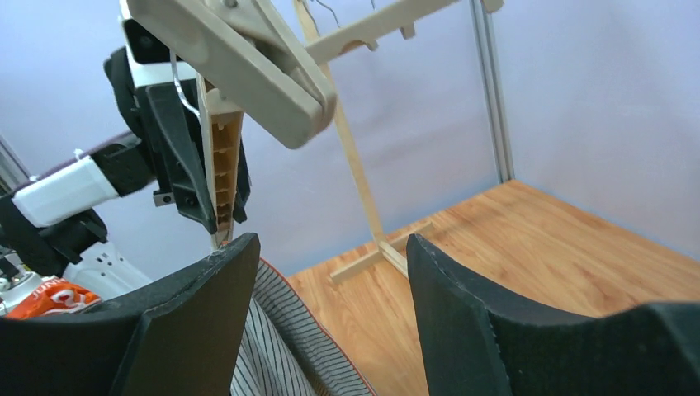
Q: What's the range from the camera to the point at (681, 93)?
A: 476 millimeters
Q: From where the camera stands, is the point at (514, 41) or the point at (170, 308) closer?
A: The point at (170, 308)
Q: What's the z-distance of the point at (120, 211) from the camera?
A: 782 millimeters
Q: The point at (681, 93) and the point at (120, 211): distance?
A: 1017 millimeters
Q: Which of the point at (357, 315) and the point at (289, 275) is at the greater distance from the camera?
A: The point at (289, 275)
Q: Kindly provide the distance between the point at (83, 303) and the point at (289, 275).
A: 482 millimeters
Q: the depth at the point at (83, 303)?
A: 828 millimeters
